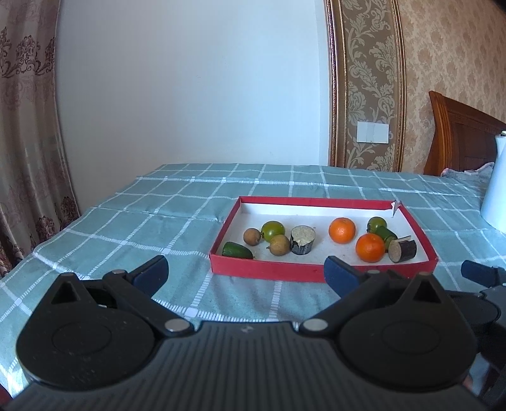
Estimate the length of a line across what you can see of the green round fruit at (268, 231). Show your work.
Actual size ≈ 3.5 cm
Edges: (261, 235), (282, 225)
Size in pixels = sqrt((282 - 261)^2 + (235 - 225)^2) = 23 px
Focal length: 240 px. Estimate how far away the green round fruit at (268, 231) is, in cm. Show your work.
Distance = focal length * actual size / size in pixels = 240 * 3.5 / 23 = 36.5 cm
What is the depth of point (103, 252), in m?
0.335
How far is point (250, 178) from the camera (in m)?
0.622
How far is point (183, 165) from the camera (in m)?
0.793
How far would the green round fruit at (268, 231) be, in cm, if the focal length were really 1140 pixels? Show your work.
Distance = focal length * actual size / size in pixels = 1140 * 3.5 / 23 = 173.5 cm
